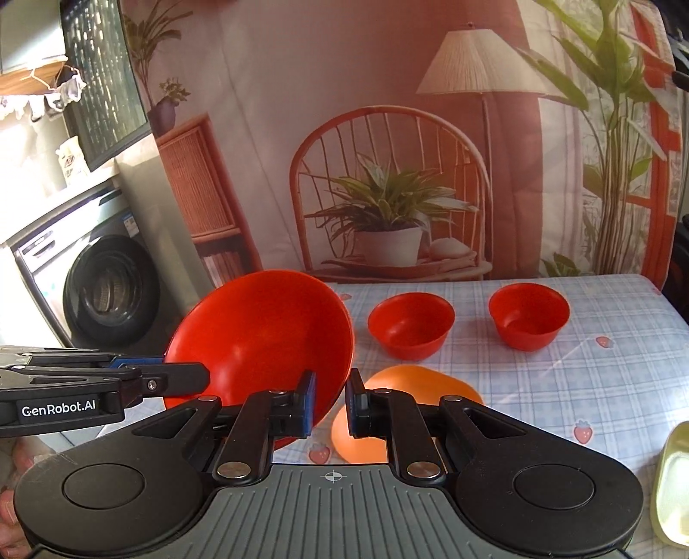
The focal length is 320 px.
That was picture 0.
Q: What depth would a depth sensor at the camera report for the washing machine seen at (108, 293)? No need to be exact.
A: 50 in
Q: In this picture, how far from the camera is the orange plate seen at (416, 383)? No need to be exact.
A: 14 in
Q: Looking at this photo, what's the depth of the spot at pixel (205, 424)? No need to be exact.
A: 3 in
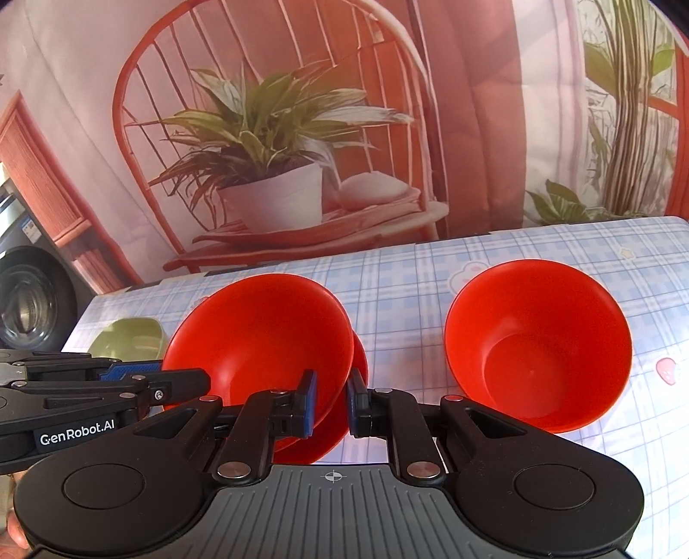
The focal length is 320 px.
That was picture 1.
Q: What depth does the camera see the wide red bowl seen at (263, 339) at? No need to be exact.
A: 8 in
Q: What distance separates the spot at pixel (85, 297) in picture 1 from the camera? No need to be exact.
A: 44 in
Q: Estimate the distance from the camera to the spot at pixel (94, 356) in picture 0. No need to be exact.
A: 6 in
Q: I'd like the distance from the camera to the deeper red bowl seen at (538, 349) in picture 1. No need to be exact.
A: 7 in
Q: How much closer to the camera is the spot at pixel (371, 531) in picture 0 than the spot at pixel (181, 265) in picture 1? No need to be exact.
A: 19 in
